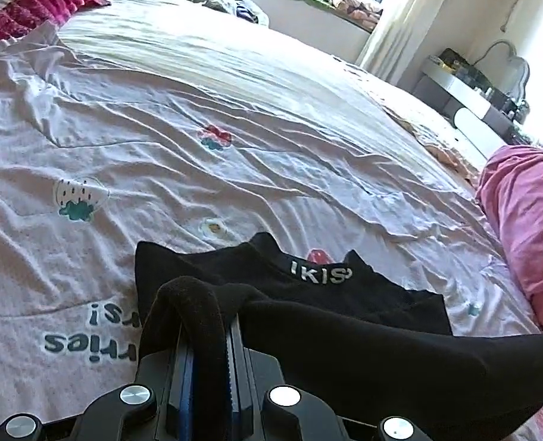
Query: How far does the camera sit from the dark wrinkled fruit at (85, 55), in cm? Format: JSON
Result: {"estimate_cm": null}
Query: If I'm looking through this camera, how far away is the spot at (116, 53), in cm? Format: JSON
Result: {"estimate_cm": 67.3}
Query: Compared to the lilac strawberry-print quilt at (0, 167), how much farther from the lens is the spot at (53, 83), in cm? Format: JSON
Result: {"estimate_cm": 16.7}
Query: What's the distance from my viewpoint to the spot at (130, 287), in cm? Format: JSON
Result: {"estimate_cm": 29.3}
